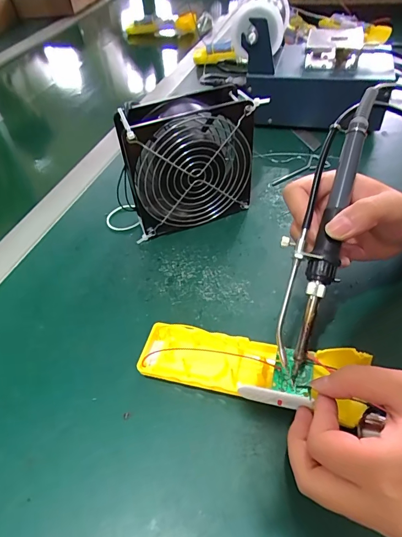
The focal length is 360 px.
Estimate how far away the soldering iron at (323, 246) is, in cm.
25.2
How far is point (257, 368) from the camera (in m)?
0.252
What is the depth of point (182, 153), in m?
0.331
